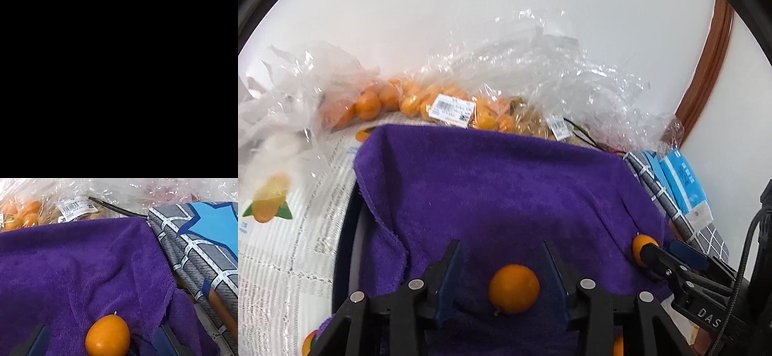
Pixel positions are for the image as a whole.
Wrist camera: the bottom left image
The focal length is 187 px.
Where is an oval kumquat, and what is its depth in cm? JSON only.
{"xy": [108, 339], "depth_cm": 12.2}
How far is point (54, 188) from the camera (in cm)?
29.2
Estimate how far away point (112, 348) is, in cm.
12.0
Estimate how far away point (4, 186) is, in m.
0.31
